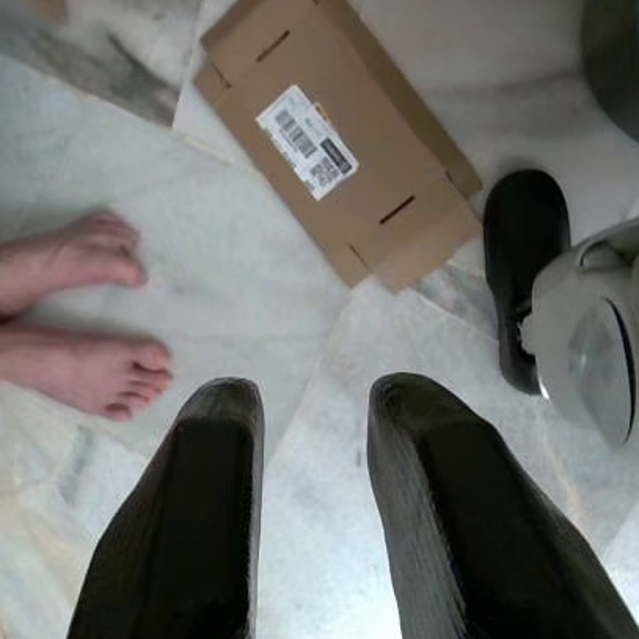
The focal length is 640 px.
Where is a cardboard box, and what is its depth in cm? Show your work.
Location: (336, 126)
Opposite edges: (271, 184), (406, 79)
Apparent size = sqrt((406 - 271)^2 + (184 - 79)^2) = 171 px
Actual size: about 15.2 cm
Distance = focal length * actual size / apparent size = 640 * 15.2 / 171 = 56.9 cm
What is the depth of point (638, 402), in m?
0.236
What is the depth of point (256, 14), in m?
0.572
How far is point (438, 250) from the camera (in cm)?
58.3
